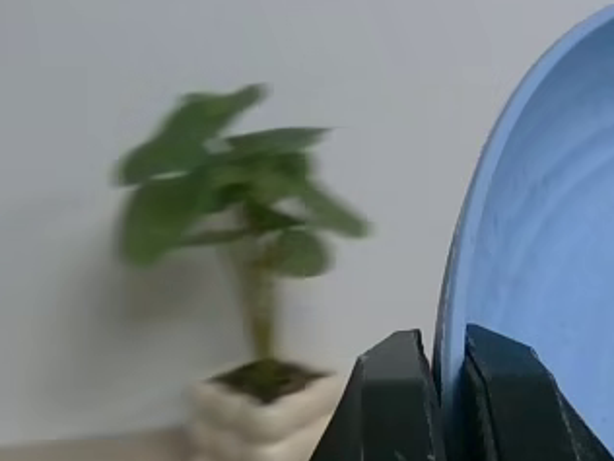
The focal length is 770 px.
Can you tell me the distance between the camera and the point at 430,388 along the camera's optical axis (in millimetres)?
77

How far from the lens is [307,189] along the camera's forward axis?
1.624 feet

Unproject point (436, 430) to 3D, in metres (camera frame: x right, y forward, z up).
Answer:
(0.012, 0.072, -0.019)

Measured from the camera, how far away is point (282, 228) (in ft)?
1.697

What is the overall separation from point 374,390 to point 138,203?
42.4cm

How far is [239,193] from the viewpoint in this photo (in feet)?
1.627

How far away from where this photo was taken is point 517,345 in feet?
0.278

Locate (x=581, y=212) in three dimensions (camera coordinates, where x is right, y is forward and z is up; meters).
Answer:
(0.050, 0.139, 0.003)

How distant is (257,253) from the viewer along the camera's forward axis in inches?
21.03

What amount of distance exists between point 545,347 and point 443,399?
0.047 metres

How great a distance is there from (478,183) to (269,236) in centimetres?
43.6

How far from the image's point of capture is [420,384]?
7.6cm

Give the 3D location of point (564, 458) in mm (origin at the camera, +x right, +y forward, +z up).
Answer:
(23, 68, -21)

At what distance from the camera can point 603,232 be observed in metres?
0.140

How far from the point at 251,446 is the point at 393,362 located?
1.462 feet

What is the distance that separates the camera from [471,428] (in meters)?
0.076
